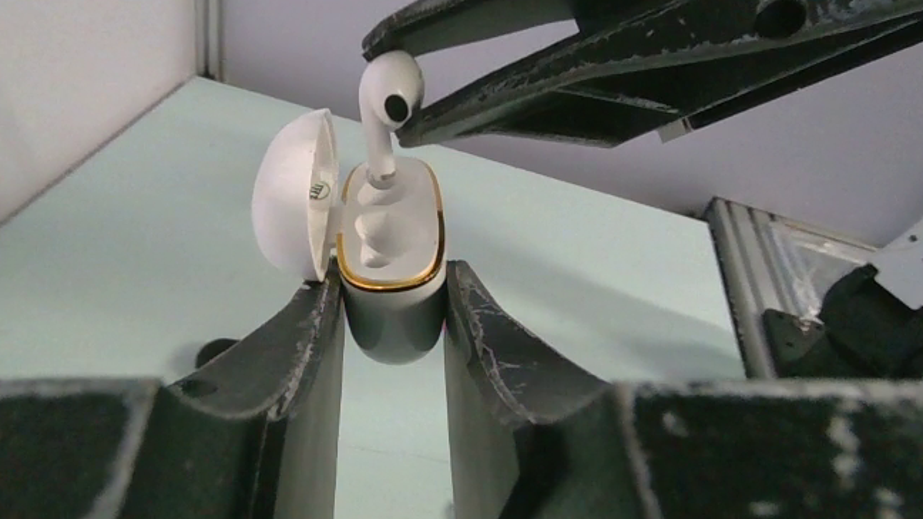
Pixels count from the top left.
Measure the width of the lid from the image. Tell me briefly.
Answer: The lid: about 0.7 inches.
